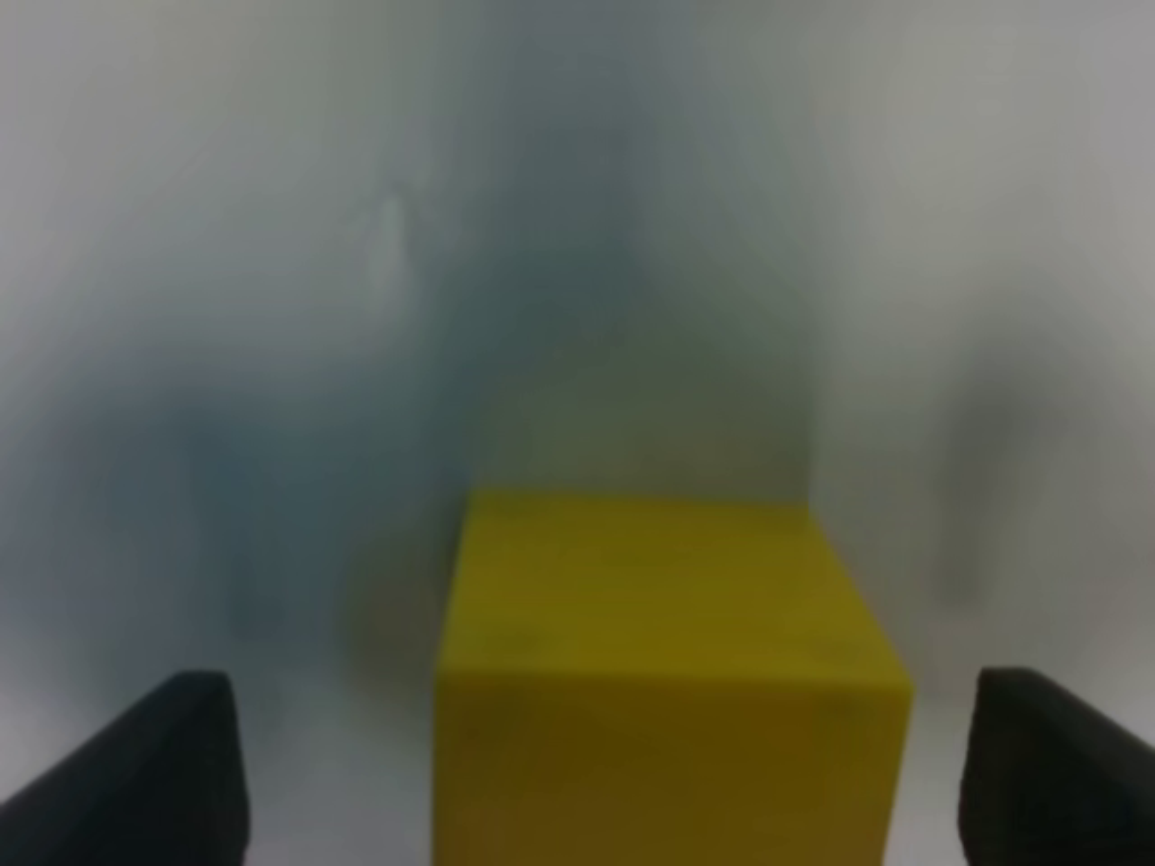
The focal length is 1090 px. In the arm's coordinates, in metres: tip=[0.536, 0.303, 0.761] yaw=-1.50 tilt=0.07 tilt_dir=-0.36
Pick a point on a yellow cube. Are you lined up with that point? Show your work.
Yellow cube: at (668, 668)
Spot straight below the gripper: (617, 706)
Gap right in the image ≈ 0.004 m
Gap up in the image ≈ 0.016 m
Image right, in the arm's axes = (cos(yaw), sin(yaw)) = (cos(-1.50), sin(-1.50)) = (0.071, -0.997)
Image up, in the arm's axes = (-sin(yaw), cos(yaw)) = (0.997, 0.071)
Move = gap right * image right + gap up * image up = 0.004 * (0.071, -0.997) + 0.016 * (0.997, 0.071) = (0.016, -0.003) m
Goal = tip + move = (0.536, 0.303) + (0.016, -0.003) = (0.552, 0.300) m
Length of the move = sqrt(0.016^2 + (-0.003)^2) = 0.016 m
Lined up (within 0.02 m)? 0.016 < 0.02, so yes
